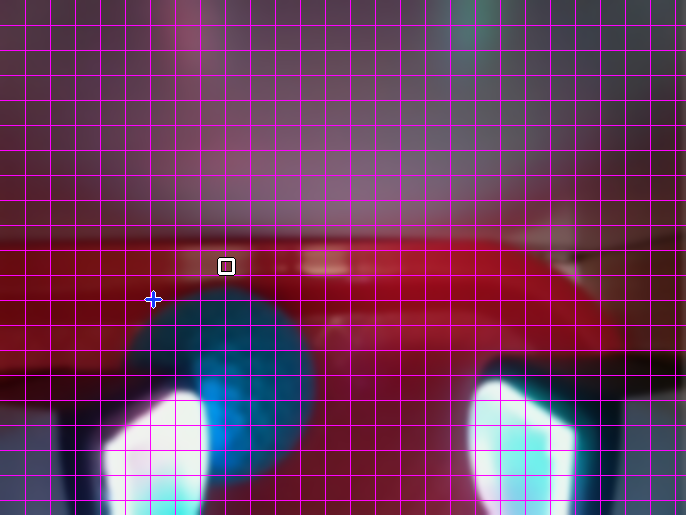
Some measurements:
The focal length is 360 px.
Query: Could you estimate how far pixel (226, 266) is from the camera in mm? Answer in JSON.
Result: {"result_mm": 108}
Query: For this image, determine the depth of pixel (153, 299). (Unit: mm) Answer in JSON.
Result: {"result_mm": 106}
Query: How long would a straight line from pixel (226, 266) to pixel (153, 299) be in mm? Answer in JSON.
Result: {"result_mm": 24}
